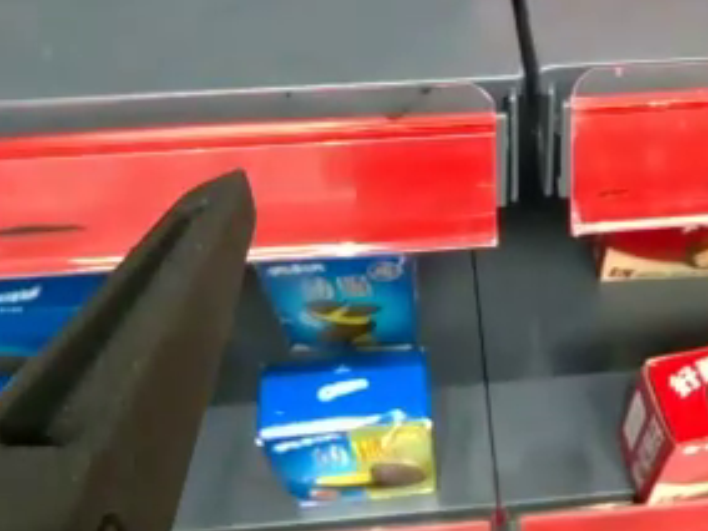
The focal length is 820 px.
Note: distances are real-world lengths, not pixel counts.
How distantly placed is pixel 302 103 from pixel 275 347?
1.494 ft

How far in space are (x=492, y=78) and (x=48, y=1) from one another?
0.445 ft

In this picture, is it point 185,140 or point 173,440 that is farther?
point 185,140

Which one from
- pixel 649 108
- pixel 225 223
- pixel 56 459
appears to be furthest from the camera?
pixel 649 108

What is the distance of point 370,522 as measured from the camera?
0.592m

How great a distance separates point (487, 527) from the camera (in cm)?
58.4

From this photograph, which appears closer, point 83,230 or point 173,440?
point 173,440

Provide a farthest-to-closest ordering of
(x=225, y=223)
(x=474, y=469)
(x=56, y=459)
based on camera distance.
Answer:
(x=474, y=469) → (x=225, y=223) → (x=56, y=459)

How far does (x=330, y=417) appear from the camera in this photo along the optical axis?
500 millimetres

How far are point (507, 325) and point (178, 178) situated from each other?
45.5 cm

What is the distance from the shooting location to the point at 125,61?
0.240 m

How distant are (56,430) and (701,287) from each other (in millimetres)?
631

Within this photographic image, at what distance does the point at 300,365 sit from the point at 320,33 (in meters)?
0.308

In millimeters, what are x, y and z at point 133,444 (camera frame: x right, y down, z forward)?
(-22, 18, 90)

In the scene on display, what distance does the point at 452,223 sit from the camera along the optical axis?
0.237 m

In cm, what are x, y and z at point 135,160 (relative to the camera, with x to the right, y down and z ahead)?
(-5.7, -2.8, 23.0)

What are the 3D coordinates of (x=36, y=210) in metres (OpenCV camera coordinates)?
(-0.085, -0.016, 0.241)

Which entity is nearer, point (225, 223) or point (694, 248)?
point (225, 223)

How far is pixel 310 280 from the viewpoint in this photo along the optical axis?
0.570 metres

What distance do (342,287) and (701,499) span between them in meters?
0.297

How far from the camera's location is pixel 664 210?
0.228m

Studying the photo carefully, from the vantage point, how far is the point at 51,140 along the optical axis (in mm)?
233

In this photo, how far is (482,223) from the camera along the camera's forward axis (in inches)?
9.26
